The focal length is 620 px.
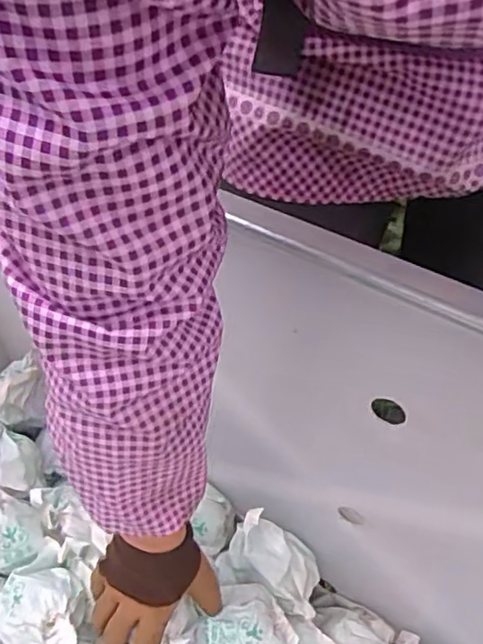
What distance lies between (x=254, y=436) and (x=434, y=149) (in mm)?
265

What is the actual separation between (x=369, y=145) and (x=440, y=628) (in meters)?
0.483

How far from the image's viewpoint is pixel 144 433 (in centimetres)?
36.0

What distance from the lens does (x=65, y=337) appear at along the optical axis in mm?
312

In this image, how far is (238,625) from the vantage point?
1.907ft

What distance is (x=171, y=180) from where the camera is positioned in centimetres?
27.4

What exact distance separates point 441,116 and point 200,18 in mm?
280

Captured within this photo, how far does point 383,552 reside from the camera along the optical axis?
0.616 metres

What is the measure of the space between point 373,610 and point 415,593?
86 millimetres

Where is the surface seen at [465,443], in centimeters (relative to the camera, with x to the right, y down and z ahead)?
(17.2, 9.7, 48.6)

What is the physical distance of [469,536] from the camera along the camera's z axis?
21.16 inches

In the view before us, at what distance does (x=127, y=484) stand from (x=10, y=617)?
308mm

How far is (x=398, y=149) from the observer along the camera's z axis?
19.17 inches

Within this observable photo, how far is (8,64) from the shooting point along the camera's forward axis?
21.8 cm

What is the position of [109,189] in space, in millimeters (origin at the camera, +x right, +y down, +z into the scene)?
(-56, -53, 267)

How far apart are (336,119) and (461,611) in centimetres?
46.7

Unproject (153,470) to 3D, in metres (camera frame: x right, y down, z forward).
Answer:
(-0.058, 0.099, 0.395)

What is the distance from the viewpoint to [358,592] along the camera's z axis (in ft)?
2.221
